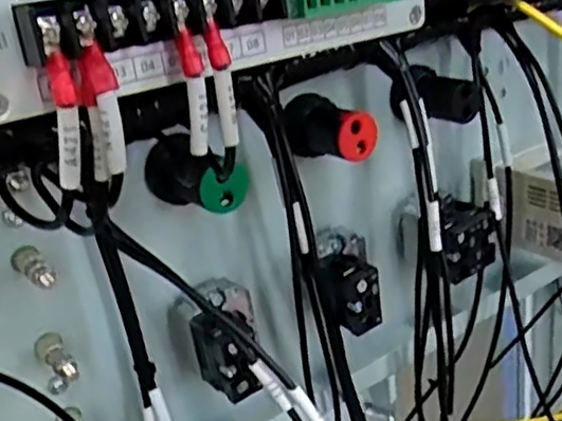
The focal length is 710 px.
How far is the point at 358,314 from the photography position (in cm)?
31.1

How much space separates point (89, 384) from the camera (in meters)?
0.288

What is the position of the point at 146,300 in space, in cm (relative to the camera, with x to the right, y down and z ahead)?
(-5.6, 3.8, 29.8)

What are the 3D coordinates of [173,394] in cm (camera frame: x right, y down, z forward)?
(-4.7, 8.1, 31.5)

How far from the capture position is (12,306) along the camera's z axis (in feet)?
0.858

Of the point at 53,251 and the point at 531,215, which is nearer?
the point at 53,251

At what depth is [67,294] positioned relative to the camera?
0.894 feet

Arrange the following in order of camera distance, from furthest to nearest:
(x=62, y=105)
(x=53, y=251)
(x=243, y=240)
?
1. (x=243, y=240)
2. (x=53, y=251)
3. (x=62, y=105)

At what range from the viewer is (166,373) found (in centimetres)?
31.1

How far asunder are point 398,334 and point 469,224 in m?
0.074

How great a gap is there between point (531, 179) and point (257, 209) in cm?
15.2

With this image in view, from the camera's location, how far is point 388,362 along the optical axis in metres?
0.351

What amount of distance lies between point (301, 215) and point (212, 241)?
4.6 cm

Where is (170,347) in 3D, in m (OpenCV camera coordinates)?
(-0.047, 0.059, 0.308)

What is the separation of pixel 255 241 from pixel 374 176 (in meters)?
0.073

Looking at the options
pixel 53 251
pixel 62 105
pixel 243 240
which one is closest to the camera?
pixel 62 105

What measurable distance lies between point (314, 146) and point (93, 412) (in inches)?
5.62

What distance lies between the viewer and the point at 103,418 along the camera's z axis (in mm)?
296

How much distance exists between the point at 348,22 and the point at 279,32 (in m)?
0.027

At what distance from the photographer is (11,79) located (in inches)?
6.71

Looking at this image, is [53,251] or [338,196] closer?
[53,251]

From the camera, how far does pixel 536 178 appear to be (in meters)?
0.367

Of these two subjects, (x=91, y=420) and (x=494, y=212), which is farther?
(x=494, y=212)
